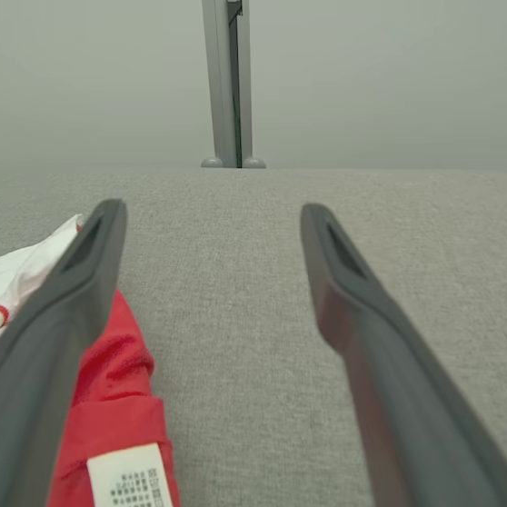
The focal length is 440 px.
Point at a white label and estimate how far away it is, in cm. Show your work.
Location: (125, 471)
Edges: (94, 495), (166, 482)
Span in the image = √((166 - 94)² + (495 - 482)²) = 73 px
Physical span ≈ 2.4 cm
Depth = focal length · physical span / span in the image = 440 · 2.4 / 73 = 14.5 cm
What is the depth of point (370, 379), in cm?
6.8
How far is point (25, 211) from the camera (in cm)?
37.4
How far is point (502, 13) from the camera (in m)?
0.56
